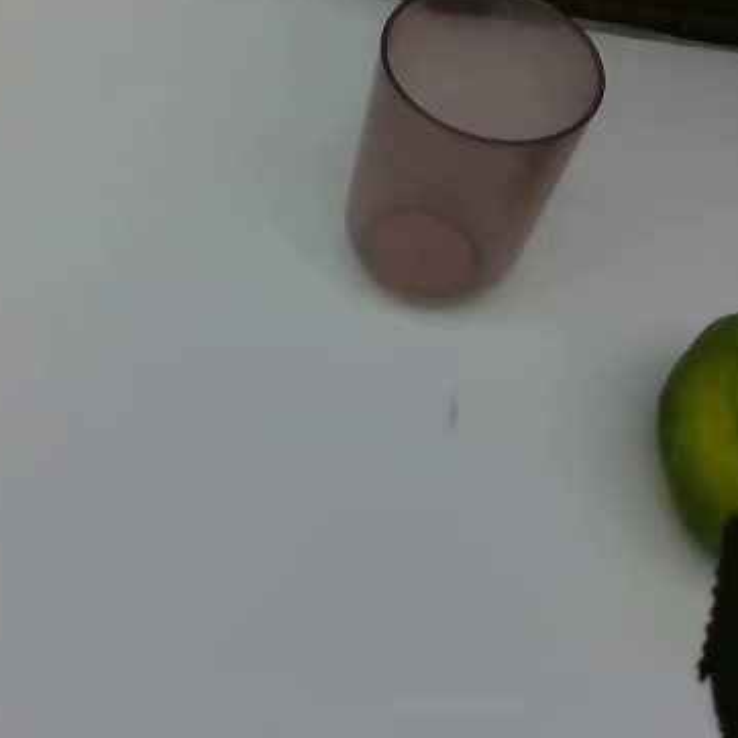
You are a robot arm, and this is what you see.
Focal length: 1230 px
### Approach-axis distance from fingertips to the mauve cup @ (488, 90), please. Round it. Write numbers in words.
Twenty-nine centimetres

### Tell me the sideways distance I'd have to cover to line up with the mauve cup @ (488, 90). Round it. Write numbers in words.
Seven centimetres right

